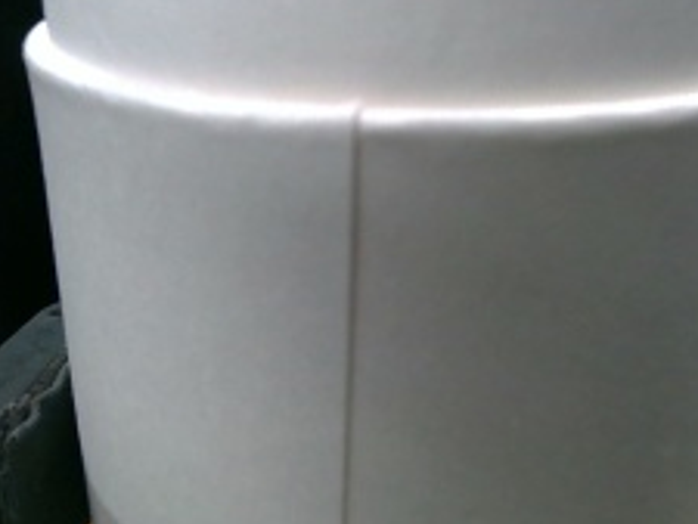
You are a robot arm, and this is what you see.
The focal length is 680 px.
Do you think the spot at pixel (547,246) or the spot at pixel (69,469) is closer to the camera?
The spot at pixel (547,246)

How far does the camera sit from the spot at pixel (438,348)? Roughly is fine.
0.05 m

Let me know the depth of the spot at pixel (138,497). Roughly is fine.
0.06 m

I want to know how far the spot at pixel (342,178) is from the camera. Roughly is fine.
0.04 m

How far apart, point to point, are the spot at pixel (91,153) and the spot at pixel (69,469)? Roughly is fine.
0.04 m

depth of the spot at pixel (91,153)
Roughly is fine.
0.05 m

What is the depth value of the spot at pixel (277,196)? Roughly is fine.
0.04 m

